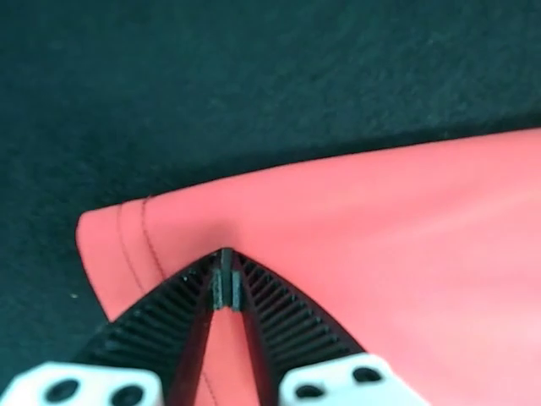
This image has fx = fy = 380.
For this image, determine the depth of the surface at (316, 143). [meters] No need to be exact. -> 0.14 m
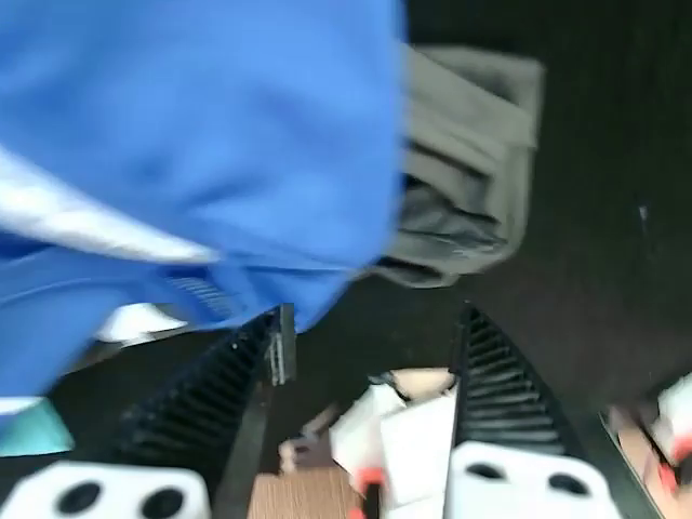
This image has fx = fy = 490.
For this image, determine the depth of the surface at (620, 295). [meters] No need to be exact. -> 0.21 m
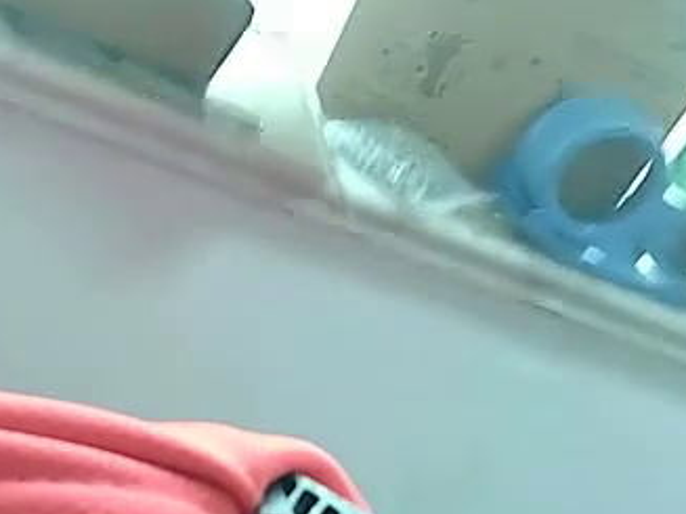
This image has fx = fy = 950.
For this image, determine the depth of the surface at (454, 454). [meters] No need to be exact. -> 0.69 m
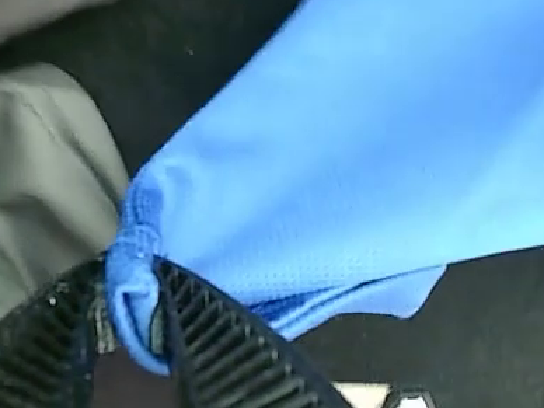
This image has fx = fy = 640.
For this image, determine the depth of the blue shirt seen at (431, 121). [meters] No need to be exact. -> 0.18 m
